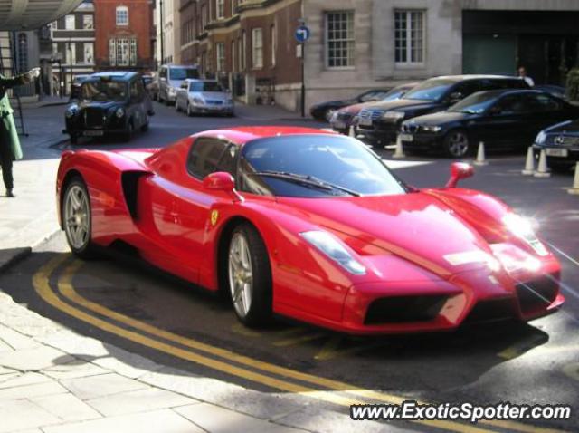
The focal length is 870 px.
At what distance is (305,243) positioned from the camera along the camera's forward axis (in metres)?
5.14

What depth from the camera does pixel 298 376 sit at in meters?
4.71

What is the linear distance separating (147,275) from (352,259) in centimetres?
283

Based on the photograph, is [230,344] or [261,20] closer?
[230,344]

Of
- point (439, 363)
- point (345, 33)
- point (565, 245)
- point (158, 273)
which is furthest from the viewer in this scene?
point (345, 33)

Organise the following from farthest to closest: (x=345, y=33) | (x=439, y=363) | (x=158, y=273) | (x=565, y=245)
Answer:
(x=345, y=33) → (x=565, y=245) → (x=158, y=273) → (x=439, y=363)

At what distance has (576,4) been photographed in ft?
129

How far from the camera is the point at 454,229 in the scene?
548 cm

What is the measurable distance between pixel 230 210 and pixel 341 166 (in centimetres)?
96

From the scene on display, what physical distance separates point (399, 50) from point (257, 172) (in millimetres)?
32450

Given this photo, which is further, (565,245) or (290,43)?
(290,43)

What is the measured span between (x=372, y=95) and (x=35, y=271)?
2357cm

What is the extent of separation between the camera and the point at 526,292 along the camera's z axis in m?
5.28

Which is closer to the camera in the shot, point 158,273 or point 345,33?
point 158,273

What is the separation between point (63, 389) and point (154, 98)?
1792 inches

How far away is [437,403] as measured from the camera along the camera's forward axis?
4266 millimetres

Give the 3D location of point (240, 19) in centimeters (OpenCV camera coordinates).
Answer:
(-275, -1097, 4850)

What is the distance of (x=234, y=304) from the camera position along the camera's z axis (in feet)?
18.9

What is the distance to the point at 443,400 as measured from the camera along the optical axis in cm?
431

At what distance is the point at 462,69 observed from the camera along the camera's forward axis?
38.4 m

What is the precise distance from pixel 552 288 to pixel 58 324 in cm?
320

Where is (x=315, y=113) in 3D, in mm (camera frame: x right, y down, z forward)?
(958, -3815, 32312)

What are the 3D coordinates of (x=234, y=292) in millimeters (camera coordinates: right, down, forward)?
(-364, 502, 5777)
